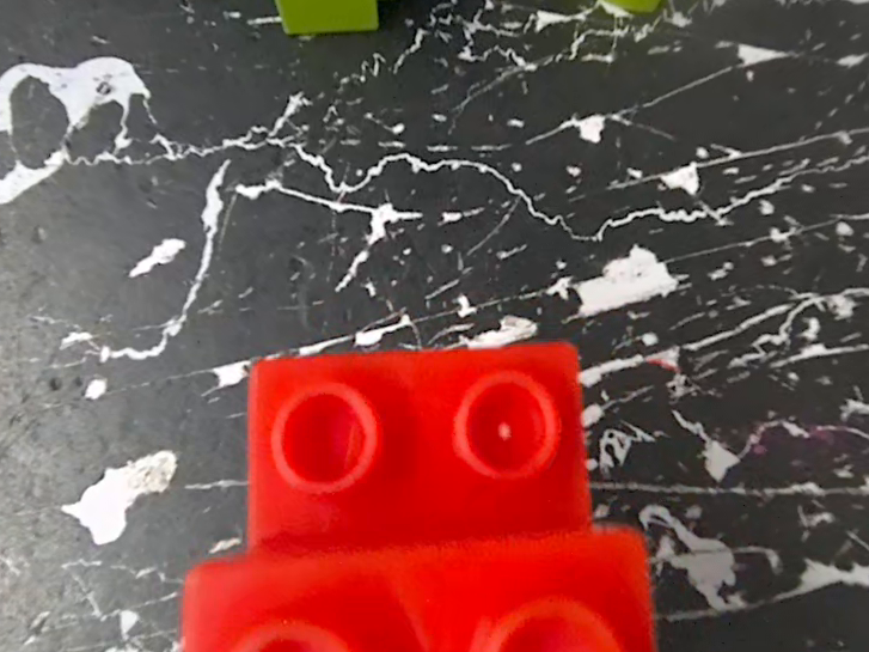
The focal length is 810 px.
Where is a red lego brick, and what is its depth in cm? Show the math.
Location: (399, 444)
Edge pixels: (249, 458), (582, 435)
Size in the image = √((582 − 249)² + (458 − 435)²) = 334 px
True size ≈ 3.0 cm
Distance from the camera = focal length × true size ÷ size in the image = 810 × 3.0 ÷ 334 = 7.3 cm
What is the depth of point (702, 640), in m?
0.148
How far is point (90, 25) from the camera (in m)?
0.163
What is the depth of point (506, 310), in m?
0.158
